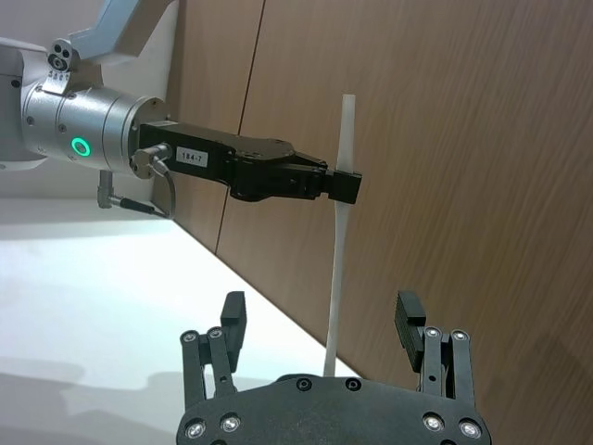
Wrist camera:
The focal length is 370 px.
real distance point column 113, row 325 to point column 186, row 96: 55.7 centimeters
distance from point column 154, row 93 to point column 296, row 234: 56.7 centimeters
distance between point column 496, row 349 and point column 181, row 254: 56.7 centimeters
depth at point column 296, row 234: 58.9 centimeters
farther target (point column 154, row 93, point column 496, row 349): Point column 154, row 93
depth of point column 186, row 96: 83.6 centimeters
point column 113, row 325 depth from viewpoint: 47.7 centimeters
